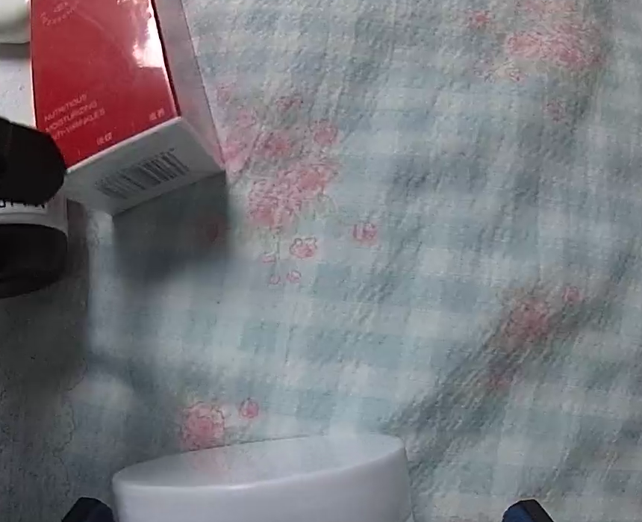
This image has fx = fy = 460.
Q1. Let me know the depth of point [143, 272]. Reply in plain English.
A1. The camera is 134mm from point [143, 272].

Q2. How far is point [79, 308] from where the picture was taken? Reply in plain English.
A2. Around 133mm.

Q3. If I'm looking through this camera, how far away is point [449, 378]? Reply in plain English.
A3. Maybe 123mm.

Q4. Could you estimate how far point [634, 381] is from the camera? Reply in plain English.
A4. It's 122mm away.

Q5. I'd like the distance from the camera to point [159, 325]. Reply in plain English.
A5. 131mm, roughly.

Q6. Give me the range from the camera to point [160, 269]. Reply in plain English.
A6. Point [160, 269] sits about 134mm away.

